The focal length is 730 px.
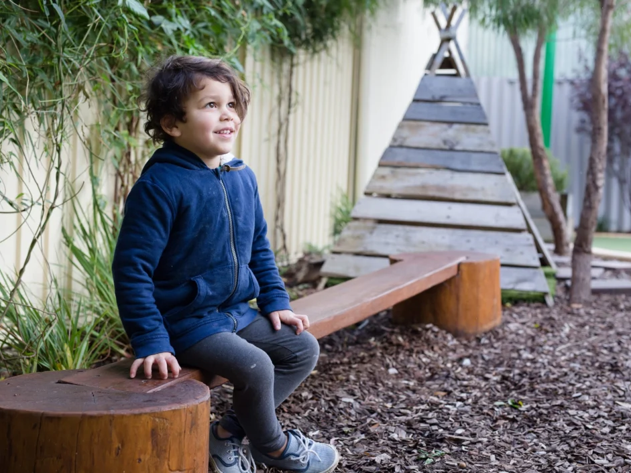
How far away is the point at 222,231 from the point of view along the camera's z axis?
1.92 m

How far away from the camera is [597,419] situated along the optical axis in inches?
103

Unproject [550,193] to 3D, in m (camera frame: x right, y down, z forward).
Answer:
(2.03, -0.37, 6.32)

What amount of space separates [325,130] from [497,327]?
278cm

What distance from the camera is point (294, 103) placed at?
518 centimetres

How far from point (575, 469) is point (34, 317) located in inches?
72.5

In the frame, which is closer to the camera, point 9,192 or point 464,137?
point 9,192

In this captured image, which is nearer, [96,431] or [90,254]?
[96,431]

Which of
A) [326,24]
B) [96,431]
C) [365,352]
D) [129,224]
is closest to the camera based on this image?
[96,431]

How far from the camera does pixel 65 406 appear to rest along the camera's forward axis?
142 cm

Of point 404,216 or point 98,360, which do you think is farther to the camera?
point 404,216

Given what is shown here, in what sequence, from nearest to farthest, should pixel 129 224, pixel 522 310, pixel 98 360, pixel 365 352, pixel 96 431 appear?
pixel 96 431 < pixel 129 224 < pixel 98 360 < pixel 365 352 < pixel 522 310

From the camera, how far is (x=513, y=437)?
8.05 feet

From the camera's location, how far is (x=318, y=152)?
6.03 m

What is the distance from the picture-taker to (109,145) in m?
3.10

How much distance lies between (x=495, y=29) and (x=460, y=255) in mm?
3863

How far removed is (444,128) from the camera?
200 inches

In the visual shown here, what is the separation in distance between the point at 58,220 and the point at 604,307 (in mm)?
3372

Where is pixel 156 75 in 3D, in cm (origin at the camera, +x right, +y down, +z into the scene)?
(-42, -43, 193)

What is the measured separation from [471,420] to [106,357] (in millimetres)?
1355

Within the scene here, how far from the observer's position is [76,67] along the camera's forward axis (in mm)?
2679

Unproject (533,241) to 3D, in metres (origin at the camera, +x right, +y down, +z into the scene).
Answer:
(1.38, 0.03, 4.61)

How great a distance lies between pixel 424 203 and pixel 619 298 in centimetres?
151
